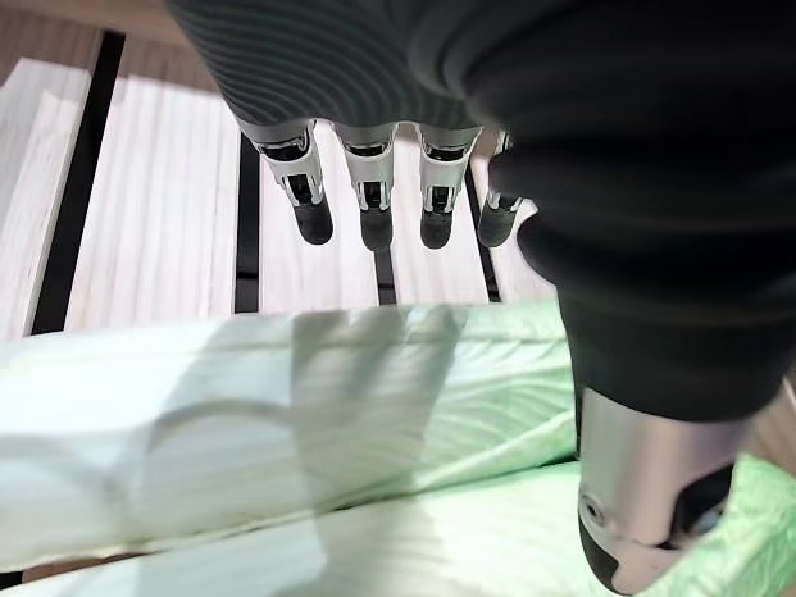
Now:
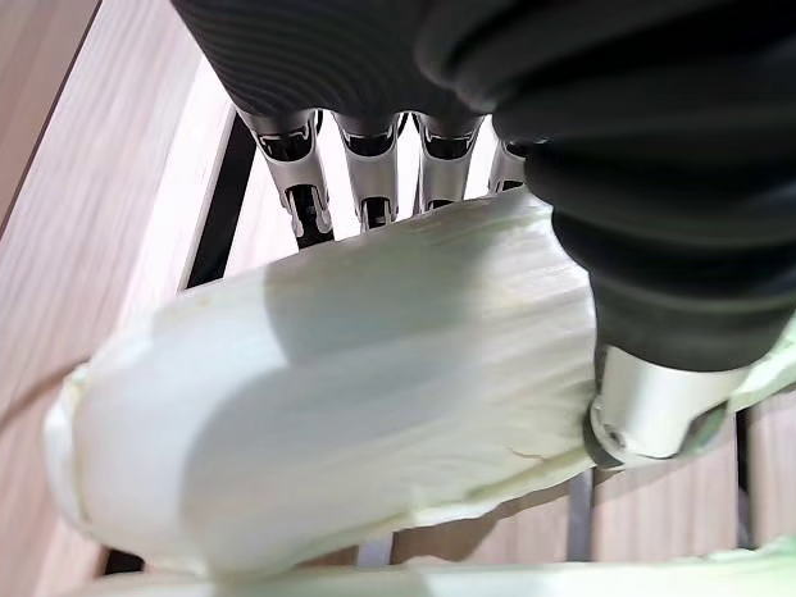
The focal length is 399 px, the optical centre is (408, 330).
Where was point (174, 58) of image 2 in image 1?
[29, 197]
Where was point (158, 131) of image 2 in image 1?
[20, 259]
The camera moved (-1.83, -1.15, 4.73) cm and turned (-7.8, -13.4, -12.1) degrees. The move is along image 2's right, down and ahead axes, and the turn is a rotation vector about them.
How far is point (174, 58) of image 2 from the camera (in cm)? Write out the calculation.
Same point in image 1: (29, 197)
Lens distortion: small
Without the rotation = (29, 197) rotated by (7.8, 13.4, 12.1) degrees = (195, 100)
Disparity in y = 100 - 58 = 42 px
Pixels from centre = 100 - 330 = -230 px
Depth = (focal length · move down - pixels from centre · move ahead) / disparity = (399 · (-1.15) - (-230) · 4.73) / 42 = (-458.85 - (-1087.9)) / 42 = 629.05 / 42 = 15.0 cm
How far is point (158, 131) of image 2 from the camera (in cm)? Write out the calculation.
Same point in image 1: (20, 259)
Lens distortion: small
Without the rotation = (20, 259) rotated by (7.8, 13.4, 12.1) degrees = (182, 156)
Disparity in y = 156 - 131 = 25 px
Pixels from centre = 156 - 330 = -174 px
Depth = (focal length · move down - pixels from centre · move ahead) / disparity = (399 · (-1.15) - (-174) · 4.73) / 25 = (-458.85 - (-823.02)) / 25 = 364.17 / 25 = 14.6 cm
